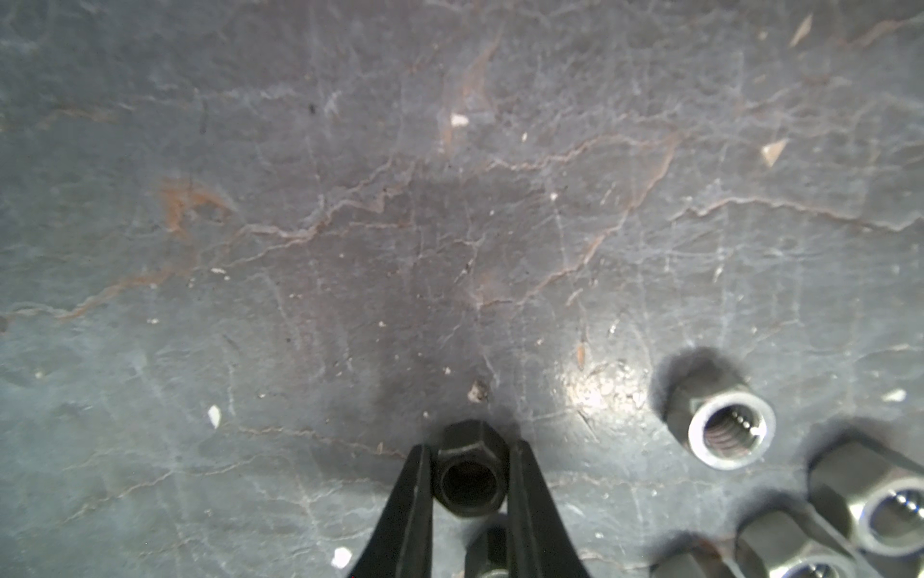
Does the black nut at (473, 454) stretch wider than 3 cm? No
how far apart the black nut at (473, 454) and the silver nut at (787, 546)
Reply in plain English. They're about 9.2 cm apart.
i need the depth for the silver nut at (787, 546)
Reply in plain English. Somewhere near 9.0 cm.
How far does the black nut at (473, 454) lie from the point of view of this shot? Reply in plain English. 8.7 cm.
